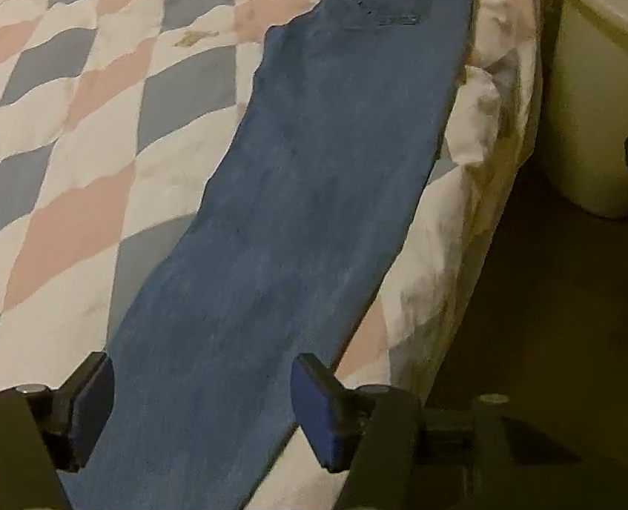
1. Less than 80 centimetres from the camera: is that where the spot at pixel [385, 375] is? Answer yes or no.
yes
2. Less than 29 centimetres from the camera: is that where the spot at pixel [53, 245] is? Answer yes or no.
no
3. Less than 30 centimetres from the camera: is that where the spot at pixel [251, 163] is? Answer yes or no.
no
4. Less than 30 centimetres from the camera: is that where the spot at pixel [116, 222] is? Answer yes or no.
no
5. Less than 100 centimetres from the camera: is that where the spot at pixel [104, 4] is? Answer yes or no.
yes
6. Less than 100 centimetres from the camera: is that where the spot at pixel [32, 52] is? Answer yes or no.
yes
